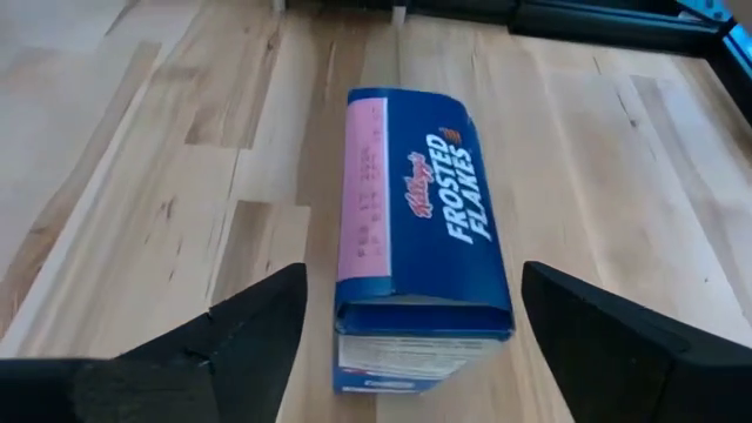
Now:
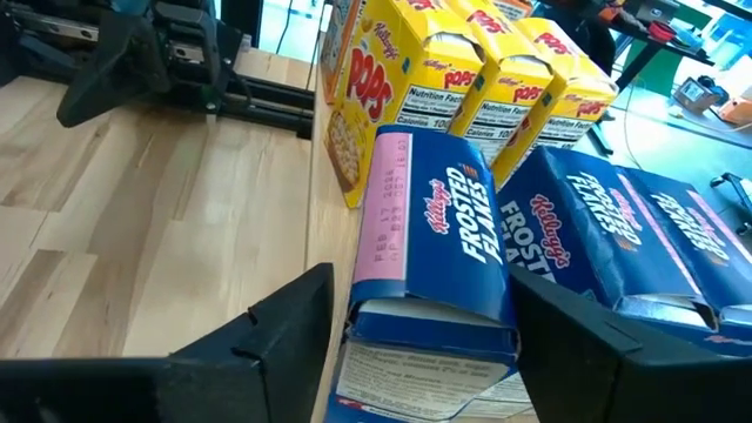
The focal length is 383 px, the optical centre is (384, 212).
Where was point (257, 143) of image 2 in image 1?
[463, 45]
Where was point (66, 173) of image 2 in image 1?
[246, 97]
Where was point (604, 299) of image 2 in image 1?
moved
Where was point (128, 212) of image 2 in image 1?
[332, 144]
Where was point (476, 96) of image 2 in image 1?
out of view
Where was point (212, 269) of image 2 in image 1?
hidden
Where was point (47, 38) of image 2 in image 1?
out of view
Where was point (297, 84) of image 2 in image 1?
out of view
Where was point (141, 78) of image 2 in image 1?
out of view
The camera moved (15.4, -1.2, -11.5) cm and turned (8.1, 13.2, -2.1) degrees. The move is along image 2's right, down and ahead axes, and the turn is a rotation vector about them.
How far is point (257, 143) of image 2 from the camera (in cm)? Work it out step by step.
Match in image 1: (463, 45)
Lens distortion: small
Corrected for the turn = (463, 45) rotated by (-8.1, -13.2, 2.1) degrees = (377, 110)
Parallax in x = 377 - 257 = 120 px
Pixels from centre = 377 - 384 = -7 px
Depth = (focal length × move right - pixels from centre × move ahead) / parallax = (383 × 15.4 - (-7) × (-11.5)) / 120 = (5898.2 - 80.5) / 120 = 5817.7 / 120 = 48.5 cm
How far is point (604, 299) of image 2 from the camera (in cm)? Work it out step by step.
Match in image 1: it moved, so can't triangulate
Depth by eye ≈ 10.3 cm
